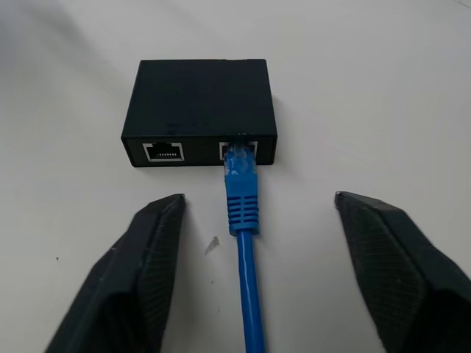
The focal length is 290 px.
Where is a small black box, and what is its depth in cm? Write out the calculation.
Pixel: (193, 107)
Edge pixels: (128, 113), (273, 111)
Size in pixels = sqrt((273 - 128)^2 + (113 - 111)^2) = 145 px
Physical size ≈ 5.6 cm
Depth = focal length * physical size / size in pixels = 290 * 5.6 / 145 = 11.2 cm
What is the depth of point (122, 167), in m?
0.118
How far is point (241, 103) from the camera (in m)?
0.115
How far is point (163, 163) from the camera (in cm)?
11.7
